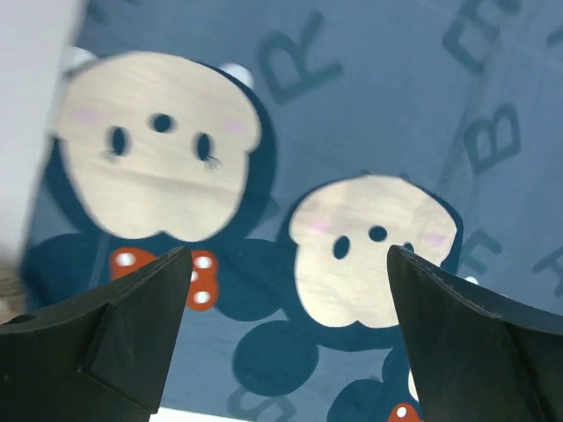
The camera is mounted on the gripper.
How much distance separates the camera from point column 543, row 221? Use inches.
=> around 12.0 in
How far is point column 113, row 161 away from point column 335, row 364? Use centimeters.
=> around 24.0 cm
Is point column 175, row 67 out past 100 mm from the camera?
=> yes
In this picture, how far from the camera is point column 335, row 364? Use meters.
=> around 0.297 m
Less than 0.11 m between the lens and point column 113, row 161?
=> no
